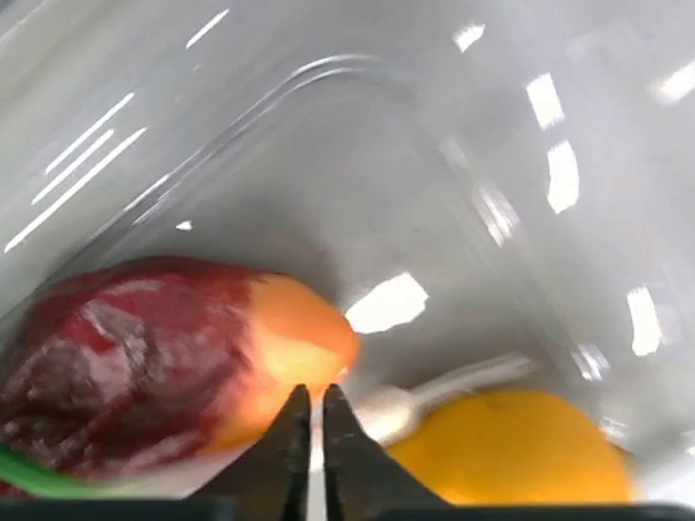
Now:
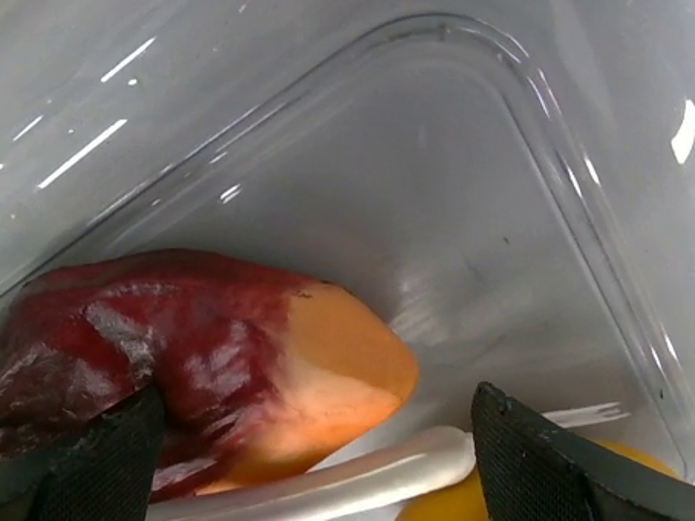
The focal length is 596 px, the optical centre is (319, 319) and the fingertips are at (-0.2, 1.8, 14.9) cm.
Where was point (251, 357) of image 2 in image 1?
[224, 336]
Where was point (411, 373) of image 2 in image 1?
[353, 340]
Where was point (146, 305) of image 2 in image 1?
[137, 301]
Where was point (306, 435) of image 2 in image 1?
[275, 397]
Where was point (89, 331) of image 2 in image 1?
[92, 326]
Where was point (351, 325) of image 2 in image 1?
[302, 303]
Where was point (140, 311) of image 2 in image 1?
[132, 307]
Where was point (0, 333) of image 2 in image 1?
[18, 332]
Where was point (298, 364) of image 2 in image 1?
[263, 338]
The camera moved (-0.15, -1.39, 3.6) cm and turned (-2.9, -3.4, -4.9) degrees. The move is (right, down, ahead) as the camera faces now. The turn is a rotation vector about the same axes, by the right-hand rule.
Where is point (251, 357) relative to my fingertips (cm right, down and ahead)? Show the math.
Match in image 1: (224, 336)
Lens distortion: small
Corrected for the turn = (224, 336) rotated by (2.9, 3.4, 4.9) degrees = (260, 299)
Disparity in y = 299 − 357 = -58 px
Pixels from centre = 299 − 319 = -20 px
Depth = (focal length × move down − pixels from centre × move ahead) ÷ disparity = (596 × (-1.39) − (-20) × 3.6) ÷ (-58) = (-828.44 − (-72)) ÷ (-58) = -756.44 ÷ (-58) = 13.0 cm
Right of the camera = (x − centre x) × depth ÷ focal length = (251 − 319) × 13.0 ÷ 596 = -1.5 cm
Down from the camera = (y − centre y) × depth ÷ focal length = (357 − 319) × 13.0 ÷ 596 = 0.8 cm
From the fingertips = (right, down, depth) − fingertips = (-1.5, 0.8, 13.0) − (-0.2, 1.8, 14.9) = (-1.3, -1.0, -1.9) cm
Would closing now pinch that exact spot? no
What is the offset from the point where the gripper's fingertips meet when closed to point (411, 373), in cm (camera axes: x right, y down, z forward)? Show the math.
Match in image 1: (353, 340)
Lens distortion: small
Corrected for the turn = (353, 340) rotated by (2.9, 3.4, 4.9) degrees = (388, 314)
Disparity in y = 314 − 373 = -59 px
Pixels from centre = 314 − 319 = -5 px
Depth = (focal length × move down − pixels from centre × move ahead) ÷ disparity = (596 × (-1.39) − (-5) × 3.6) ÷ (-59) = (-828.44 − (-18)) ÷ (-59) = -810.44 ÷ (-59) = 13.7 cm
Right of the camera = (x − centre x) × depth ÷ focal length = (411 − 319) × 13.7 ÷ 596 = 2.1 cm
Down from the camera = (y − centre y) × depth ÷ focal length = (373 − 319) × 13.7 ÷ 596 = 1.2 cm
From the fingertips = (right, down, depth) − fingertips = (2.1, 1.2, 13.7) − (-0.2, 1.8, 14.9) = (2.3, -0.6, -1.2) cm
Would closing now pinch that exact spot? maybe
